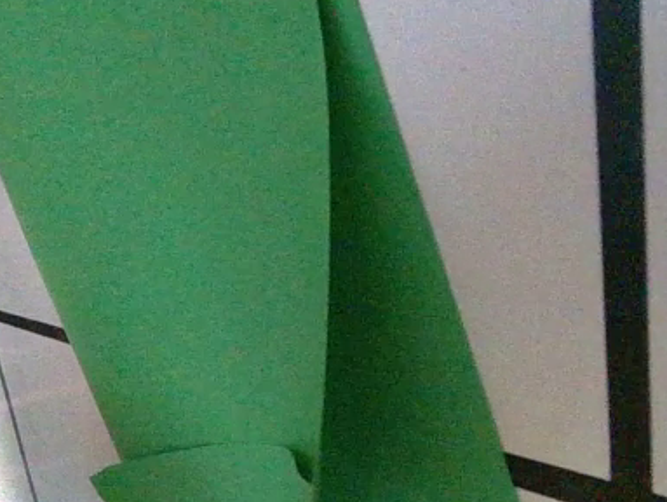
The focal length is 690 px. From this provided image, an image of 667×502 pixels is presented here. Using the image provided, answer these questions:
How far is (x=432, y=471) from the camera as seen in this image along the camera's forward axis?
3.27 inches

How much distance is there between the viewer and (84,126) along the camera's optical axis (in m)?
0.12

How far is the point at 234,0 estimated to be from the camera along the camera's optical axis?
90 mm

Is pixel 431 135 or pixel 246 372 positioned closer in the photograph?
pixel 431 135

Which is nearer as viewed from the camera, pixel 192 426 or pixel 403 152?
pixel 403 152

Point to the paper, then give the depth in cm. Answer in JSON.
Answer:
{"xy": [225, 274], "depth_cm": 10.5}

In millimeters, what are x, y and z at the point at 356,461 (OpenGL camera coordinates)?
(3, -29, -92)

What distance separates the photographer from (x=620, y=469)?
67 mm

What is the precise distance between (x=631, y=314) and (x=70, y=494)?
177mm

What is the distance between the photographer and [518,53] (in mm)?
66

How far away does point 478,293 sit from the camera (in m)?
0.07

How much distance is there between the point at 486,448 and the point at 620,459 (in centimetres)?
1.5

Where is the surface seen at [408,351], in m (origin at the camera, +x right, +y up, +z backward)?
(0.009, -0.012, -0.082)

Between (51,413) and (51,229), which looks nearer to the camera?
(51,229)

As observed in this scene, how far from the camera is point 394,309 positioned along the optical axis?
3.23 inches

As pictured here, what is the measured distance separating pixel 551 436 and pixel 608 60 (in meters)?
0.04

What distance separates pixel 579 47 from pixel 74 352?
13.7 cm

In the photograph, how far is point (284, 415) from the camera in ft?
0.34
